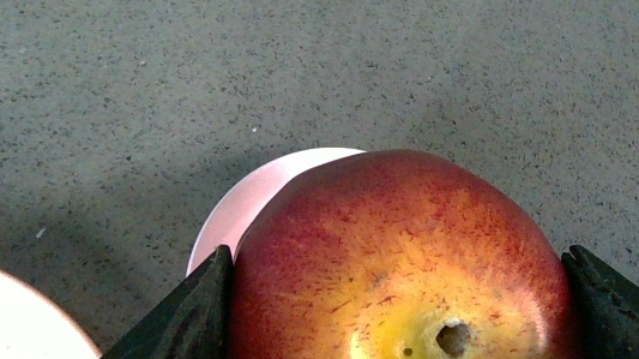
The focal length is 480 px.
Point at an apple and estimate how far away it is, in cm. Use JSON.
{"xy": [403, 312], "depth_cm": 7.9}
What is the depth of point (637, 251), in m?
0.268
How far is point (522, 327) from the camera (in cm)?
8.1
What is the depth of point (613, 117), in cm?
31.7
